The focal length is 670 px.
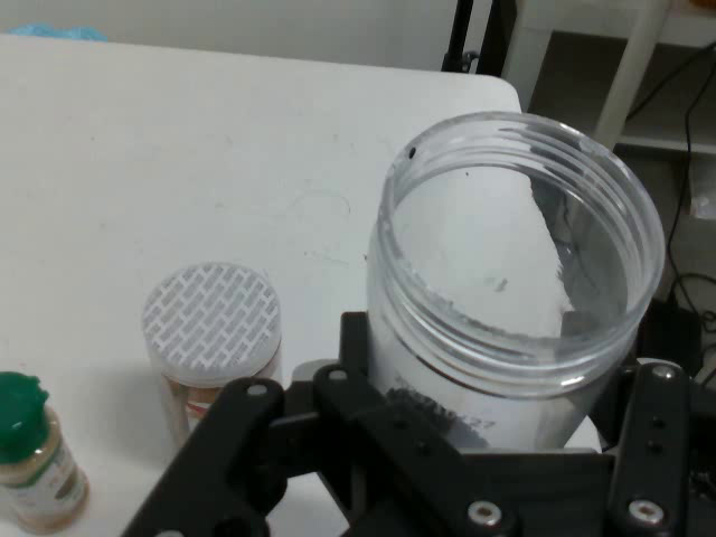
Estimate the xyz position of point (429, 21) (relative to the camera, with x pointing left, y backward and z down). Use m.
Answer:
(-0.106, -1.035, -0.375)

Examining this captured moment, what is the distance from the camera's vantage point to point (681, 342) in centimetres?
109.7

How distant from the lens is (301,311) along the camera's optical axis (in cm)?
47.0

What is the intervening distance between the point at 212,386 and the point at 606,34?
2.997 ft

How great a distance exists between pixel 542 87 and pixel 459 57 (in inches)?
19.43

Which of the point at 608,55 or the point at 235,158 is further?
the point at 608,55

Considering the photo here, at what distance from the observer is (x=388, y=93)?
651 mm

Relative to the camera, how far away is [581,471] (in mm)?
115

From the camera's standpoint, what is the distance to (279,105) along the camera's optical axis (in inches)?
24.63

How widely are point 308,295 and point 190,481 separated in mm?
372

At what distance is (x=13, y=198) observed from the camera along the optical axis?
1.716 ft

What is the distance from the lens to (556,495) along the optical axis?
10.8 centimetres

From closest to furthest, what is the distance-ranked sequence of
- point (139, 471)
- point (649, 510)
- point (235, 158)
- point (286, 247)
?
point (649, 510) → point (139, 471) → point (286, 247) → point (235, 158)

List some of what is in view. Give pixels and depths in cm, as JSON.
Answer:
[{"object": "white perforated lid", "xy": [212, 322], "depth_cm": 31.7}]

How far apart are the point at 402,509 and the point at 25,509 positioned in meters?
0.30

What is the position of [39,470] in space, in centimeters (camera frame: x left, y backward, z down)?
(14.9, -31.9, 9.5)

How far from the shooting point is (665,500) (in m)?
0.10

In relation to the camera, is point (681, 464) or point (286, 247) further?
point (286, 247)
